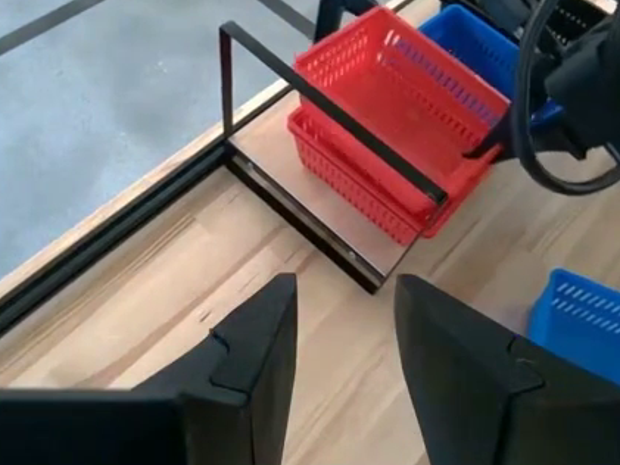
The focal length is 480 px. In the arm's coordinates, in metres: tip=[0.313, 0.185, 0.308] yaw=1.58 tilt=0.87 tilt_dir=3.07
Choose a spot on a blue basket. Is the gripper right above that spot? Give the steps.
Blue basket: pixel (480, 34)
Where the gripper would land: (291, 431)
Offset right in the picture ≈ 0.175 m
Offset up in the picture ≈ 0.348 m
Picture right, in the arm's axes = (cos(yaw), sin(yaw)) = (cos(1.58), sin(1.58)) = (-0.009, 1.000)
Picture up, in the arm's axes = (-sin(yaw), cos(yaw)) = (-1.000, -0.009)
Move = offset right × picture right + offset up × picture up = 0.175 × (-0.009, 1.000) + 0.348 × (-1.000, -0.009) = (-0.350, 0.172) m
Goal = tip + move = (0.313, 0.185) + (-0.350, 0.172) = (-0.037, 0.357) m
Distance to move = √((-0.350)² + 0.172²) = 0.390 m
Lined up (within 0.02 m)? 0.390 ≥ 0.02, so no
